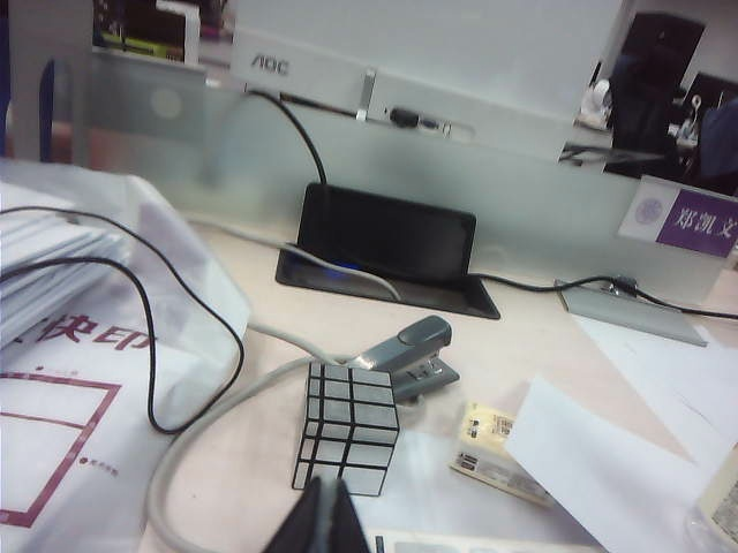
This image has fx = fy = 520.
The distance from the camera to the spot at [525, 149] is 810 millimeters.
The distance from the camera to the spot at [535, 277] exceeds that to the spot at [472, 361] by 236 millimeters.
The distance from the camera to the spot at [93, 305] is 399 millimeters.
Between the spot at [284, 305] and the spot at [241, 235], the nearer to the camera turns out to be the spot at [284, 305].
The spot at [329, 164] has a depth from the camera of 658 millimeters.
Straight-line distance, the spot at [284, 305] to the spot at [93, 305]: 177 millimeters.
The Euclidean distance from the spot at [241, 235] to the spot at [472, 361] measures 323 millimeters.
